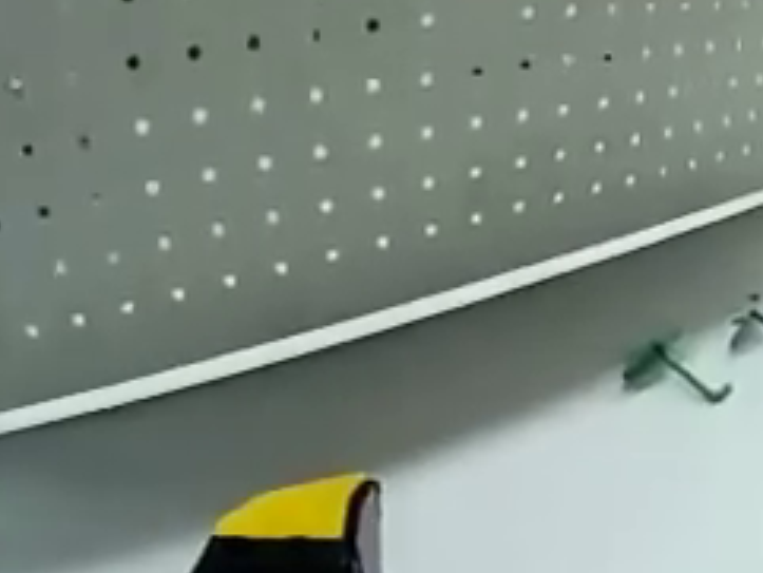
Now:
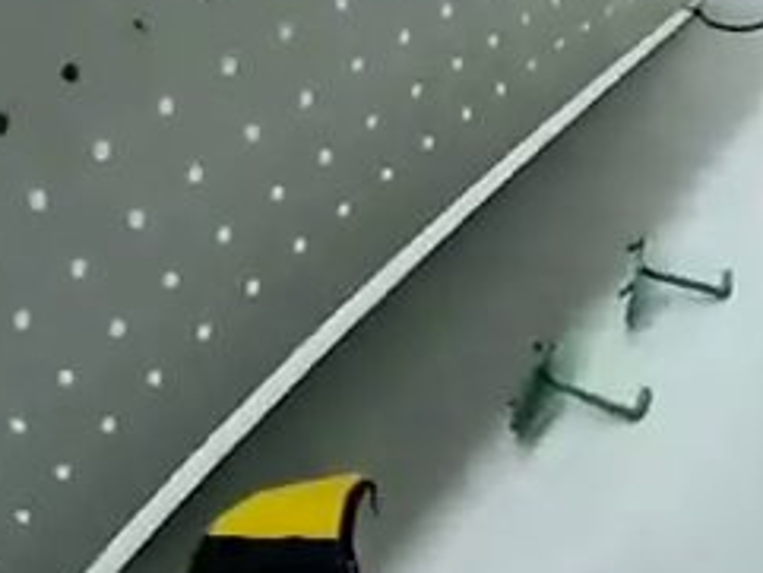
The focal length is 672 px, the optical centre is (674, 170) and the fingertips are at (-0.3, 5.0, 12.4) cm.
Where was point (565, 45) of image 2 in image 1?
[724, 159]
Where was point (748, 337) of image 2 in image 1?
out of view
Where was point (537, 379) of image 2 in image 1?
[652, 351]
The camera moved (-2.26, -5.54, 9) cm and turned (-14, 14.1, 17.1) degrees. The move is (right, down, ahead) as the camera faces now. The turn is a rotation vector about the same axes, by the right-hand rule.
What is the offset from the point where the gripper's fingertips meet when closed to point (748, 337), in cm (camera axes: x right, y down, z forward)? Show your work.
In image 1: out of view, so can't triangulate
Estimated depth: about 26.0 cm
Right of the camera = (x - centre x) * depth / focal length = (748 - 674) * 26.0 / 672 = 2.9 cm
Down from the camera = (y - centre y) * depth / focal length = (337 - 170) * 26.0 / 672 = 6.5 cm
Offset = (right, down, depth) - fingertips = (2.9, 6.5, 26.0) - (-0.3, 5.0, 12.4) = (3.2, 1.5, 13.6) cm
Between the fingers? no
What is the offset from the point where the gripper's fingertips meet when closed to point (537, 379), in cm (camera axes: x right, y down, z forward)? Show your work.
In image 1: (652, 351)
Lens distortion: small
Corrected for the turn = (652, 351) rotated by (14, -14.1, -17.1) degrees = (518, 210)
Disparity in y = 210 - 379 = -169 px
Pixels from centre = 210 - 170 = 40 px
Depth = (focal length * move down - pixels from centre * move ahead) / disparity = (672 * (-5.54) - 40 * 9) / (-169) = (-3722.88 - 360) / (-169) = -4082.88 / (-169) = 24.2 cm
Right of the camera: about -5.2 cm
Down from the camera: about 7.9 cm
Offset = (right, down, depth) - fingertips = (-5.2, 7.9, 24.2) - (-0.3, 5.0, 12.4) = (-4.9, 2.9, 11.8) cm
Between the fingers? no
